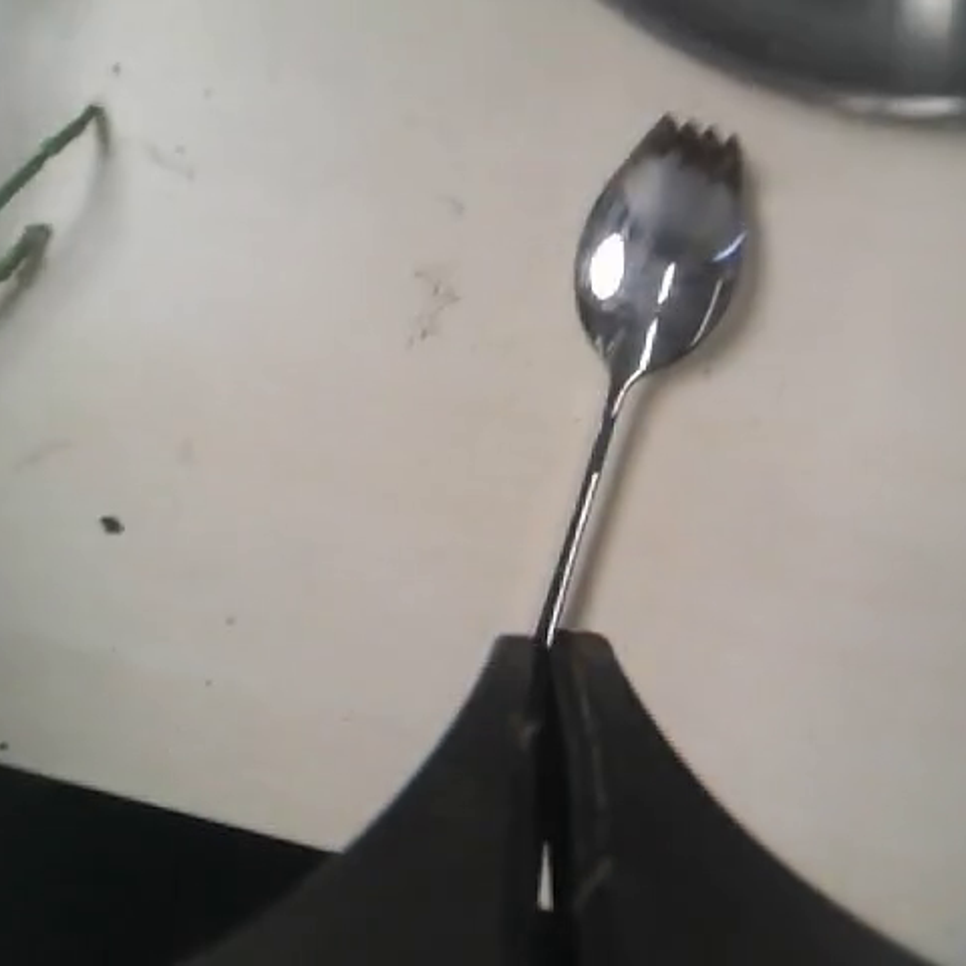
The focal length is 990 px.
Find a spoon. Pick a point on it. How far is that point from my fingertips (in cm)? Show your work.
Where the fingertips would meet: at (552, 706), depth ≈ 12.0 cm
Spoon: at (661, 242), depth ≈ 23.9 cm
Forward = object depth - fingertip depth = 23.9 - 12.0 = 11.9 cm
Right of the fingertips ≈ 2.6 cm
Down from the fingertips ≈ -8.0 cm
Total distance = √(forward² + right² + down²) = √(11.9² + 2.6² + (-8.0)²) = 14.6 cm
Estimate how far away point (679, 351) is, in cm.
24.3
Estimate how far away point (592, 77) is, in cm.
24.6
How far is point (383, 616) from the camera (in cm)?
27.5
